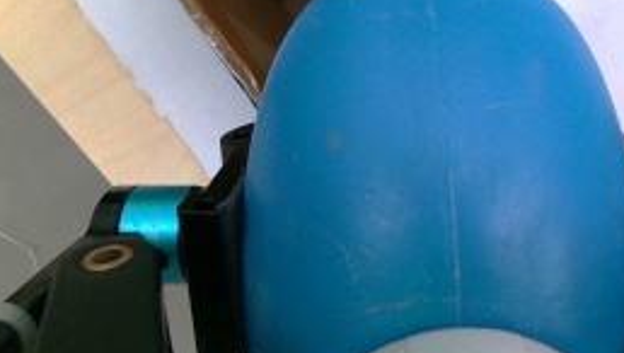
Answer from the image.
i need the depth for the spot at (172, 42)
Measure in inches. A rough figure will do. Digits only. 16
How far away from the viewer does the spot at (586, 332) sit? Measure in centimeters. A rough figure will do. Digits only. 7
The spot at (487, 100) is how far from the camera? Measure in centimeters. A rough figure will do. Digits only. 7
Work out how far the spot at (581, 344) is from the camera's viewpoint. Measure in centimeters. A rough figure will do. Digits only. 7
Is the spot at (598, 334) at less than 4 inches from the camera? Yes
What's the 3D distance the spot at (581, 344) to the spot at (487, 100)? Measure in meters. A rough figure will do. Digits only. 0.03
